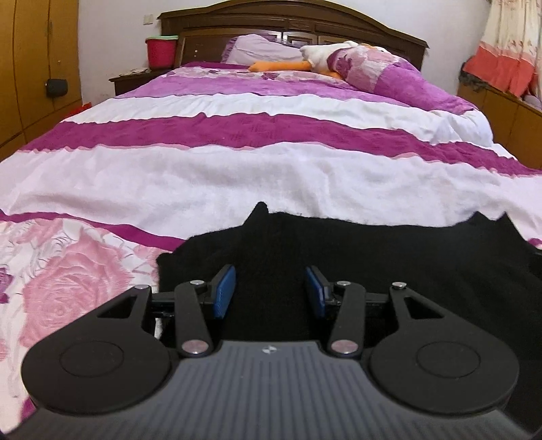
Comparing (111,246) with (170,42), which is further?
(170,42)

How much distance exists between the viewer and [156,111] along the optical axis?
1.844 feet

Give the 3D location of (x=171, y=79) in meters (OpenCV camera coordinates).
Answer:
(-0.471, -0.635, 1.025)

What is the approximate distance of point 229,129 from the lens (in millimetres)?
425

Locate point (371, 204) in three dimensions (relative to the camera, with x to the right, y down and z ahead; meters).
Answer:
(0.104, -0.008, 0.248)

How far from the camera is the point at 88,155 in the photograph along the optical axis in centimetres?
32.6

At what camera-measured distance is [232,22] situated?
147.3 cm

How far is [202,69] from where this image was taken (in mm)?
1281

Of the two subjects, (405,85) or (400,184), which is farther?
(405,85)

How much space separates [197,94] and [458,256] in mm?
817

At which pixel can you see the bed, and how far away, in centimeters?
(236, 176), 26.9 centimeters

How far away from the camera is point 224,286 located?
11.4 centimetres

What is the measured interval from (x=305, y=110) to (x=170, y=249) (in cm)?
46.3

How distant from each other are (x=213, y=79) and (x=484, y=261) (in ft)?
3.817

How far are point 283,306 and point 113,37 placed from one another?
2.462 metres

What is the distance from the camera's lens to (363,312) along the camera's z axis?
78 millimetres

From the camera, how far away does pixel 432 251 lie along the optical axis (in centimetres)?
19.5

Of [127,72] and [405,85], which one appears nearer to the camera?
[405,85]
